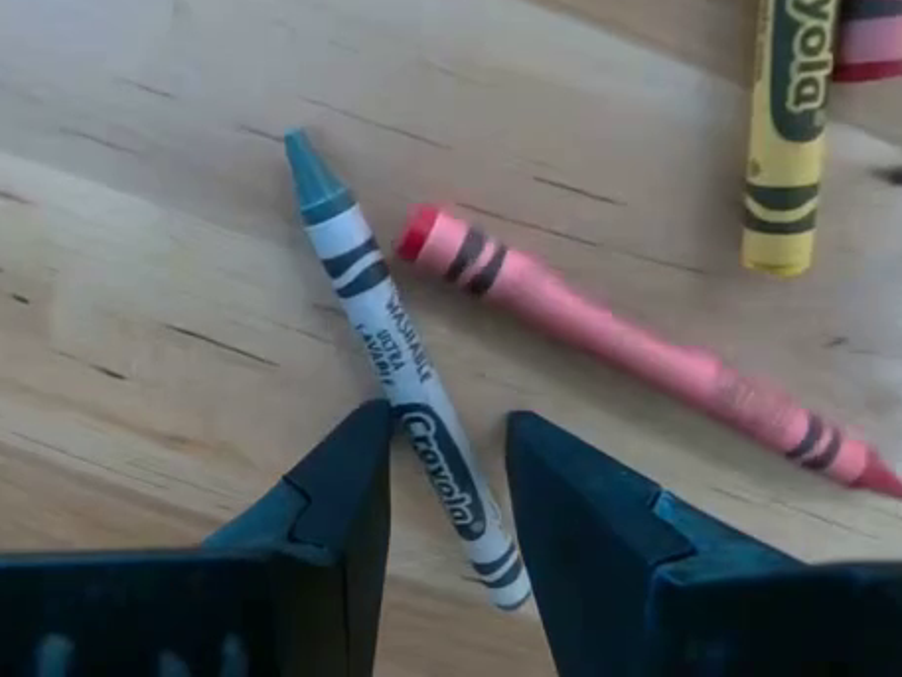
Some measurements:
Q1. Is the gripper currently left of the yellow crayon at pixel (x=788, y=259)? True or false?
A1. true

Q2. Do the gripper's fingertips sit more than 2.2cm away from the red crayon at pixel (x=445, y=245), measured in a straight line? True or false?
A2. true

